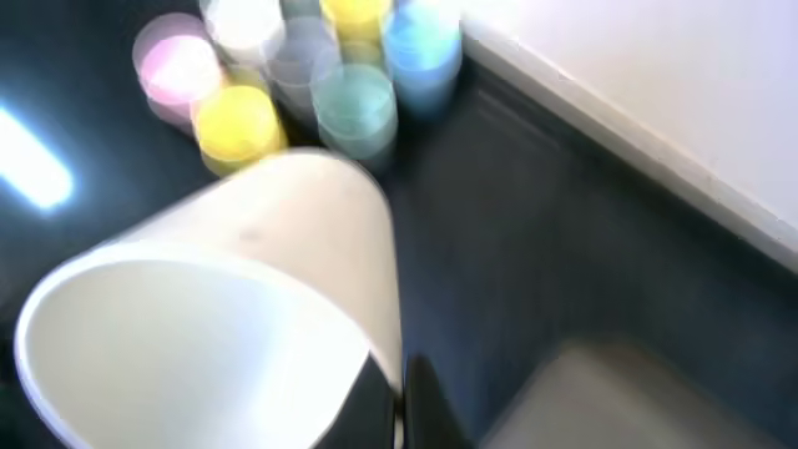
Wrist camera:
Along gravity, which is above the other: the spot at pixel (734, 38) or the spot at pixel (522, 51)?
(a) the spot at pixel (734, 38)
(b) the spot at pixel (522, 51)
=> a
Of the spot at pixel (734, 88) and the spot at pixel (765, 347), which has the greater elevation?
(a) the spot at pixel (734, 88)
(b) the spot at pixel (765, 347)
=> a
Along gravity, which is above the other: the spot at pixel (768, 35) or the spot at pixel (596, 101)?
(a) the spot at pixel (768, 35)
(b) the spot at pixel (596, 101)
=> a
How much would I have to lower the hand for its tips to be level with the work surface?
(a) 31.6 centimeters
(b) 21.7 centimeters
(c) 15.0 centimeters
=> a
